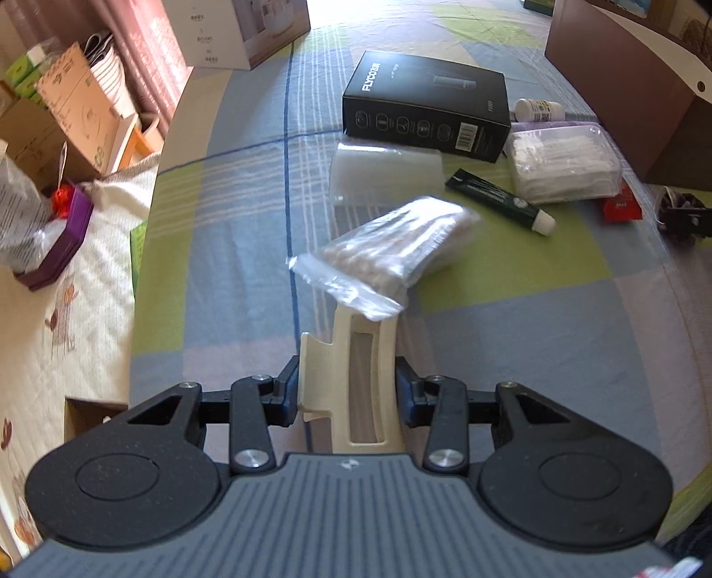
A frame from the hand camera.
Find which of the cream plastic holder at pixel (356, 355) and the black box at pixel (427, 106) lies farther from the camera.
the black box
